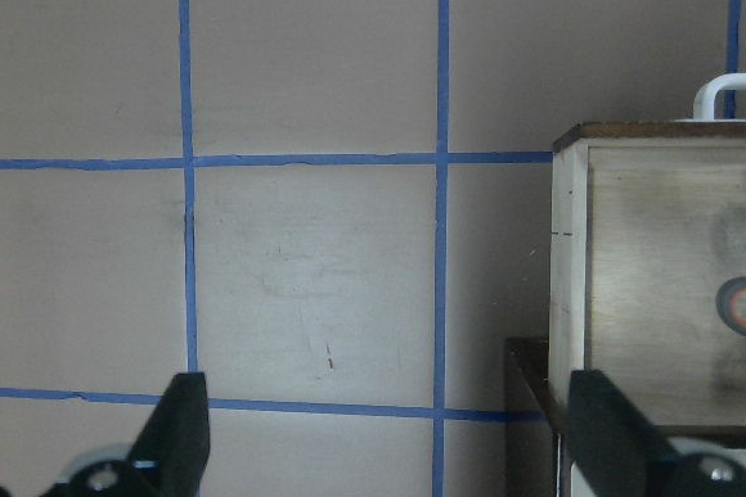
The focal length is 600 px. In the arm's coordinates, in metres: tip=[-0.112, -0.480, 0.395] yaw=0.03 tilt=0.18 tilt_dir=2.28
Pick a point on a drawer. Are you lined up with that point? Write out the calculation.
Drawer: pixel (643, 271)
Where the gripper would land: (418, 244)
Error right in the image ≈ 0.154 m
Error up in the image ≈ -0.009 m
Image right, in the arm's axes = (cos(yaw), sin(yaw)) = (cos(0.03), sin(0.03)) = (1.000, 0.030)
Image up, in the arm's axes = (-sin(yaw), cos(yaw)) = (-0.030, 1.000)
Move = error right × image right + error up × image up = 0.154 × (1.000, 0.030) + (-0.009) × (-0.030, 1.000) = (0.154, -0.004) m
New position = tip + move = (-0.112, -0.480) + (0.154, -0.004) = (0.042, -0.484) m
Length of the move = √(0.154² + (-0.004)²) = 0.154 m
Lined up (within 0.02 m)? 0.154 ≥ 0.02, so no
